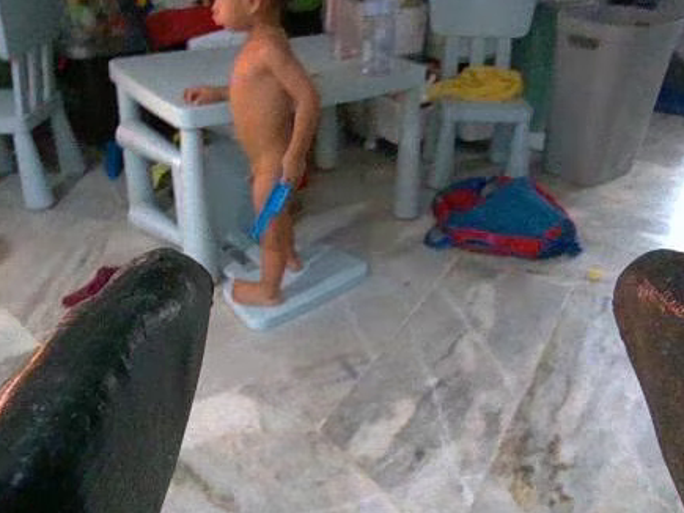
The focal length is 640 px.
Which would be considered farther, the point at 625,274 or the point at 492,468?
the point at 492,468

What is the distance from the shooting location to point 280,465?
109.7 centimetres

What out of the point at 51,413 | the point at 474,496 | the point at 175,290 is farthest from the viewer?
the point at 474,496

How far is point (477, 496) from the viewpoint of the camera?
1.051m

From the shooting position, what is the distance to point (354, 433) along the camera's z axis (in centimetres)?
115.7

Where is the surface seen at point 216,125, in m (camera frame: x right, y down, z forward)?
(-0.271, -0.285, 1.388)

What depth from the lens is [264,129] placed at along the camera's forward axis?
1.252 m

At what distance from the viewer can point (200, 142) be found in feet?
4.529

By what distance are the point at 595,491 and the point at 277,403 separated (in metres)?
0.576

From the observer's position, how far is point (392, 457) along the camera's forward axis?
1.115 m

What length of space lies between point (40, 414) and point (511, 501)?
110.0 cm

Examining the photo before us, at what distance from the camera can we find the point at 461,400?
4.057ft

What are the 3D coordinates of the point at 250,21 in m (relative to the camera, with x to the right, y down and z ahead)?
(-0.170, -0.440, 1.194)

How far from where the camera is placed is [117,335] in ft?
0.236

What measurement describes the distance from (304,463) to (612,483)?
52.3cm

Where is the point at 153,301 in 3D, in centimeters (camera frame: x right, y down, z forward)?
(-2.3, 0.5, 8.1)

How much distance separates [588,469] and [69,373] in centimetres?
118.8

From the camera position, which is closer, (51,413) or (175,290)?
(51,413)

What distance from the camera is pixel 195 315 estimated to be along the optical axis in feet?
0.311

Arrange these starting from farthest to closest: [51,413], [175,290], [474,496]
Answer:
1. [474,496]
2. [175,290]
3. [51,413]

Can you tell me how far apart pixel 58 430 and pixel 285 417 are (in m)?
1.162

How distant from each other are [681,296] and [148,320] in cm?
6.8
